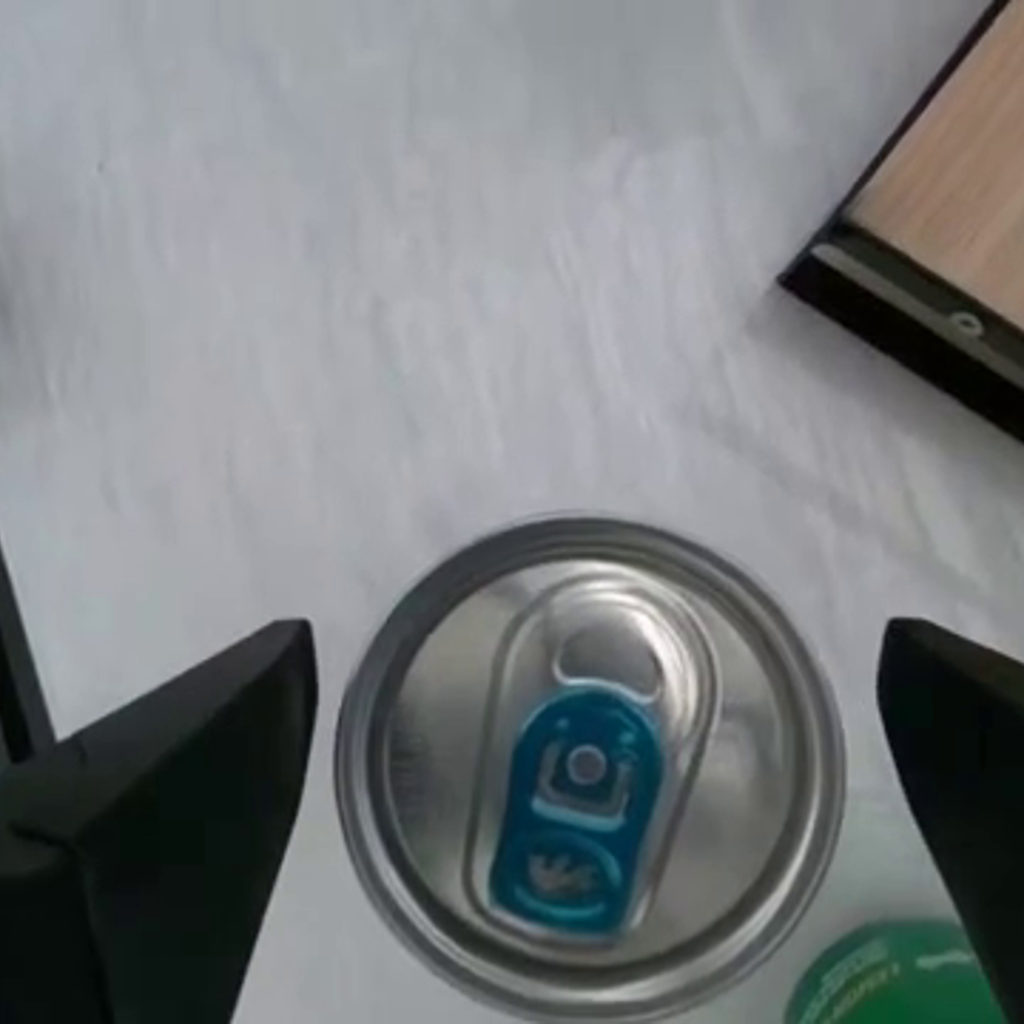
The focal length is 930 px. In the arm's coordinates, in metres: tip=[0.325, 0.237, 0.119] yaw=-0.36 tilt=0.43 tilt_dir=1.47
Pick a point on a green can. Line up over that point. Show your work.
Green can: pixel (900, 977)
Going straight down, the gripper lands at: (622, 616)
Gap right in the picture ≈ 0.059 m
Gap up in the picture ≈ -0.074 m
Picture right, in the arm's axes = (cos(yaw), sin(yaw)) = (cos(-0.36), sin(-0.36)) = (0.936, -0.352)
Picture up, in the arm's axes = (-sin(yaw), cos(yaw)) = (0.352, 0.936)
Move = gap right * picture right + gap up * picture up = 0.059 * (0.936, -0.352) + (-0.074) * (0.352, 0.936) = (0.029, -0.090) m
Target = tip + move = (0.325, 0.237) + (0.029, -0.090) = (0.354, 0.147) m
Length of the move = sqrt(0.029^2 + (-0.090)^2) = 0.095 m
Lined up already (within 0.02 m)? 0.095 >= 0.02, so no
